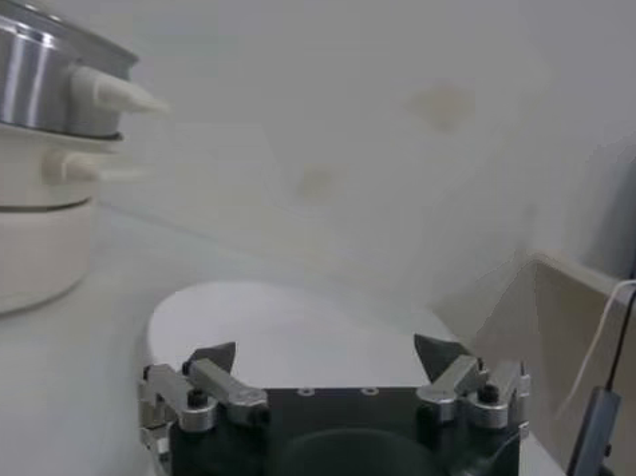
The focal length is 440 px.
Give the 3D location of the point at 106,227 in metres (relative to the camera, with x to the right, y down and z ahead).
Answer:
(-0.297, -0.014, 0.610)

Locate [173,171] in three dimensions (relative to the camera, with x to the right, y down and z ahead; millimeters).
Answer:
(-235, -107, 710)

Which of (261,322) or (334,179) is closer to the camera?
(261,322)

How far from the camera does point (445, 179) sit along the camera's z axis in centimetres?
74.9

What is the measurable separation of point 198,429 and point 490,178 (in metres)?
0.716

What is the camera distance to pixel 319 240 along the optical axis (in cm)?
75.1

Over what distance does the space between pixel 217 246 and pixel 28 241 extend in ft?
1.247

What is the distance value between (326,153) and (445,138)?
0.652 ft

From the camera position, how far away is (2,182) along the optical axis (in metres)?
0.290

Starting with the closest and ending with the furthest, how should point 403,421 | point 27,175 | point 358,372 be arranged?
point 403,421, point 27,175, point 358,372

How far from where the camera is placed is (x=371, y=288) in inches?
30.29

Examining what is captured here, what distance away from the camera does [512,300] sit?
80.2cm

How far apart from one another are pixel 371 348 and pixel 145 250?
12.57 inches

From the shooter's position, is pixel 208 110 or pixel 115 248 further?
pixel 208 110

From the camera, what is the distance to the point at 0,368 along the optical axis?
281 mm

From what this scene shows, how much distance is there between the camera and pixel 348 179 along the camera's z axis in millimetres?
736

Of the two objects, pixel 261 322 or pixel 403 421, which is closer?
pixel 403 421

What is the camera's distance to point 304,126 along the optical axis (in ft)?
2.342

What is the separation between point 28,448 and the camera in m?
0.232

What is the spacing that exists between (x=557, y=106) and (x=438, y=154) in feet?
0.701

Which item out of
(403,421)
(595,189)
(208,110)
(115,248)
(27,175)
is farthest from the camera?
(595,189)

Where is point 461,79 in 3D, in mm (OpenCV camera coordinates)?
(231, -256, 720)

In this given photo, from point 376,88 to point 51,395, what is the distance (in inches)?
24.15
